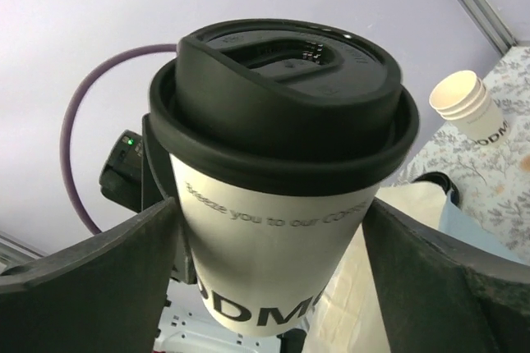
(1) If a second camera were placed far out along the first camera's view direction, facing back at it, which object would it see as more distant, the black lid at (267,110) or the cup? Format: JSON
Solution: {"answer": "the black lid"}
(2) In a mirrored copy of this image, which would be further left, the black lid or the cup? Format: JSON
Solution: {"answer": "the cup"}
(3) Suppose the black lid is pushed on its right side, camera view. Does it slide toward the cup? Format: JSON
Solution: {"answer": "no"}
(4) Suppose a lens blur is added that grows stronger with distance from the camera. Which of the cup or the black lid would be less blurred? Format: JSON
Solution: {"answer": "the black lid"}
